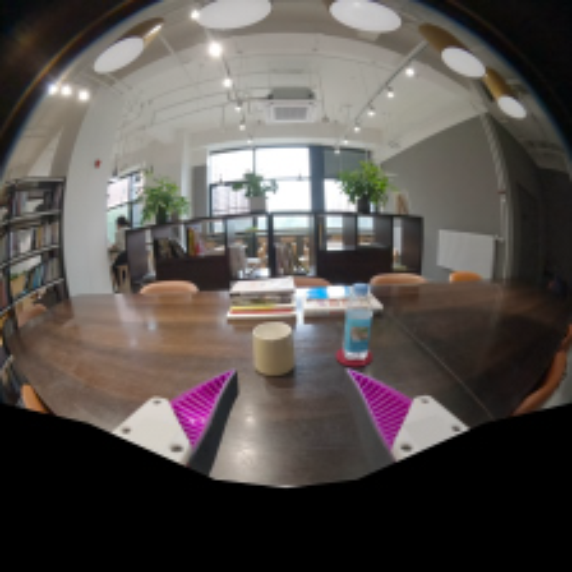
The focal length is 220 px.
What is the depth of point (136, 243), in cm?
202.4
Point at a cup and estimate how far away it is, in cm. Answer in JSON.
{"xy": [271, 343], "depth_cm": 42.5}
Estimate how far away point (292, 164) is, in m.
6.05
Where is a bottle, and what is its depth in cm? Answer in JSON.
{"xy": [358, 312], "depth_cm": 44.7}
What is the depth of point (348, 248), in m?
1.90
